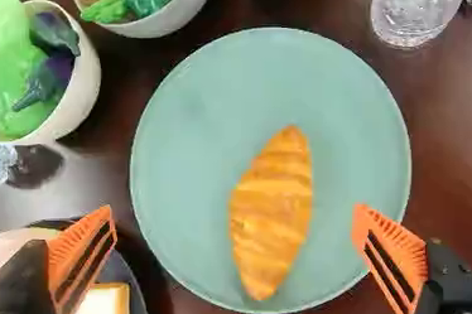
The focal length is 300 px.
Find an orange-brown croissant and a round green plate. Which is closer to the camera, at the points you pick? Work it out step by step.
Orange-brown croissant: pixel (269, 202), depth ≈ 23.1 cm
Round green plate: pixel (253, 82), depth ≈ 29.4 cm
Depths: 23.1 < 29.4
Closer to the camera: orange-brown croissant
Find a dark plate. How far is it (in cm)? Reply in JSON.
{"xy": [115, 271], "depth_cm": 30.4}
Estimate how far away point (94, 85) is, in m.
0.33
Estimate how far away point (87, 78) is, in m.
0.32
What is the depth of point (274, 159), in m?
0.24
